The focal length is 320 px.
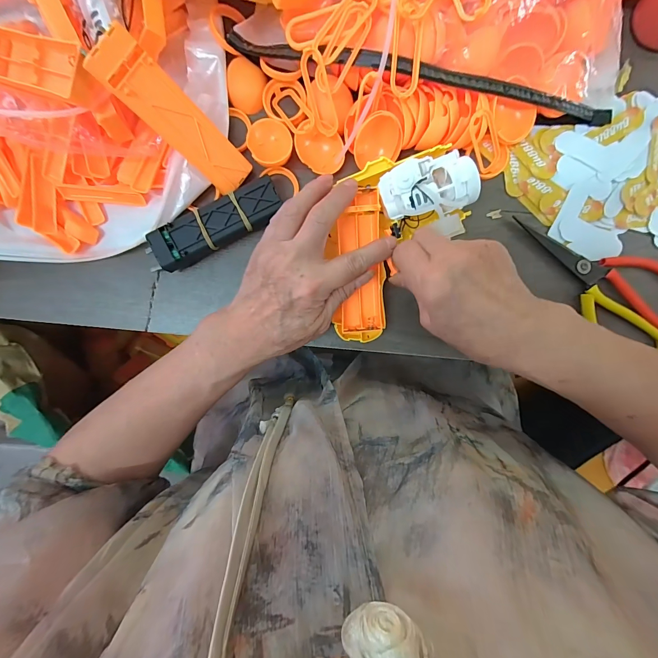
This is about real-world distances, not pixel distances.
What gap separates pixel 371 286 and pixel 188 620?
226 mm

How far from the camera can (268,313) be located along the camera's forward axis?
230 mm

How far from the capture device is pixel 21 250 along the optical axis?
26.4cm

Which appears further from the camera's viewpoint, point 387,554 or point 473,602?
point 387,554

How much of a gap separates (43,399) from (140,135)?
388 millimetres

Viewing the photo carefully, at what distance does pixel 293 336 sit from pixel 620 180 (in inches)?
11.86

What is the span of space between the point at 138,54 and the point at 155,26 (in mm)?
42

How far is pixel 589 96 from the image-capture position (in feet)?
0.829

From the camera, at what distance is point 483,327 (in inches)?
7.89

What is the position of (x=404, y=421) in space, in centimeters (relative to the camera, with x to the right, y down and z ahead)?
(5.8, 7.0, 24.6)

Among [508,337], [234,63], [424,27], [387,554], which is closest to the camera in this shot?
[387,554]

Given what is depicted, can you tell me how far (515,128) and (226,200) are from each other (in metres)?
0.240

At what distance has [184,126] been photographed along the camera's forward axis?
0.744 ft

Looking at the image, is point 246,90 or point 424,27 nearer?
point 424,27

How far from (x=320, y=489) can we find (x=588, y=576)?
0.416 ft

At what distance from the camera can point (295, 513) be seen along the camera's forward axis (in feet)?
0.532

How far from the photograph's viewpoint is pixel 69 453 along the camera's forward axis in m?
0.235

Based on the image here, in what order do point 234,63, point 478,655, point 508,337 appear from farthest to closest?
1. point 234,63
2. point 508,337
3. point 478,655

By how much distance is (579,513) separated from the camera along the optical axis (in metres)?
0.186

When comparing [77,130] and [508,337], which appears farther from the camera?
[77,130]

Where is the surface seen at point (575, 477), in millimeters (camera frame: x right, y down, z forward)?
(162, 98, 212)

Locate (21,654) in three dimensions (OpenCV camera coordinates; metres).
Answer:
(-0.128, 0.136, 0.135)

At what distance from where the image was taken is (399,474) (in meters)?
0.189
